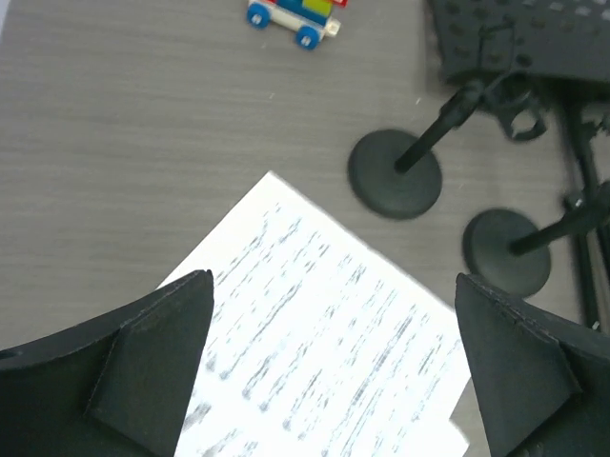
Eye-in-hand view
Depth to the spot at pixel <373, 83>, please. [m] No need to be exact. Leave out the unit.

0.51

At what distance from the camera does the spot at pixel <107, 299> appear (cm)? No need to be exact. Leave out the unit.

38

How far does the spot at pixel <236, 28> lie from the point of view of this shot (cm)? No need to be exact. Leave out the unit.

50

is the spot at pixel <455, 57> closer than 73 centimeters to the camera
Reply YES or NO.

YES

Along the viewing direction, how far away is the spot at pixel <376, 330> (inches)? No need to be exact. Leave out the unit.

16

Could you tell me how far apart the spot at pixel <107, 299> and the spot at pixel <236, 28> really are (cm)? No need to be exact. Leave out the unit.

34

